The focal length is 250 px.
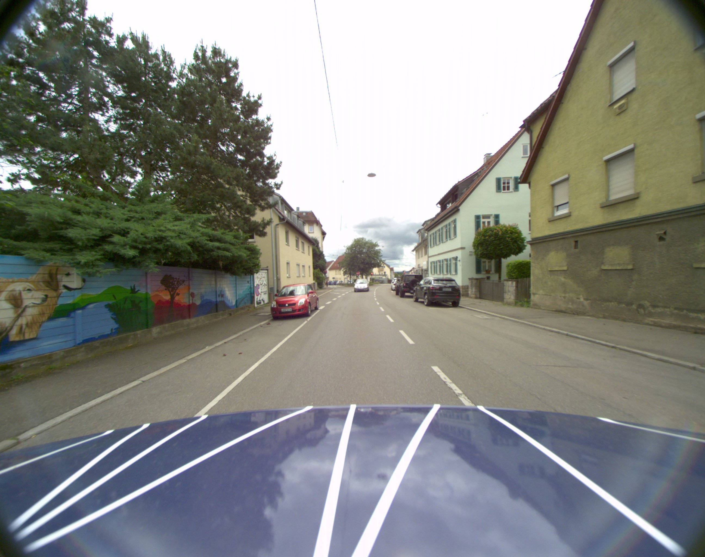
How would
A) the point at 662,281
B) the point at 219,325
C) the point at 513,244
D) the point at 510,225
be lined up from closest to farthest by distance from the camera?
the point at 662,281 < the point at 219,325 < the point at 513,244 < the point at 510,225

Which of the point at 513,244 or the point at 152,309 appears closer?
the point at 152,309

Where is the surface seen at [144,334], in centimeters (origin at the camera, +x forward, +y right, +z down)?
(686, -580, 146)

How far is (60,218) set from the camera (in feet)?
15.7

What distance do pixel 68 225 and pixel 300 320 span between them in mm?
7295

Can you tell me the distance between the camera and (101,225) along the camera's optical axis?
578 cm

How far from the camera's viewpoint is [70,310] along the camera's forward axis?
5.07 m

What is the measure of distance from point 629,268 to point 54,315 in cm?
1421

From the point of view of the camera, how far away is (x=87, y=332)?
5.41 meters

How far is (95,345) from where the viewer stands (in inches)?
219

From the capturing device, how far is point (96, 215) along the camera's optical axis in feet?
19.4

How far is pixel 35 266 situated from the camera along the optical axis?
14.2ft

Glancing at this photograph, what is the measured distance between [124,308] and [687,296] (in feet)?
46.1

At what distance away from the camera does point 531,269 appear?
12.9m

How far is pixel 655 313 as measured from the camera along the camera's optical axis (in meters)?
6.73

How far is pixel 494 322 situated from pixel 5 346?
12.4m

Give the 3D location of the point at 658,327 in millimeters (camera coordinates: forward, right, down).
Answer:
(6638, 8176, 1251)

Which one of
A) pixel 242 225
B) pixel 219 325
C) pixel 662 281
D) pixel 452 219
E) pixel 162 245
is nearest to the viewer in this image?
pixel 162 245

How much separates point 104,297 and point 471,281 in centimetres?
1825

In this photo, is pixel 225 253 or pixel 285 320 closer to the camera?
pixel 225 253

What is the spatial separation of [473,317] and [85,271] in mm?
11737

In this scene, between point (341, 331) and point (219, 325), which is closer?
point (341, 331)

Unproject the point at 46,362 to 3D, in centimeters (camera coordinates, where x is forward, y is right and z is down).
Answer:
(464, -575, 152)
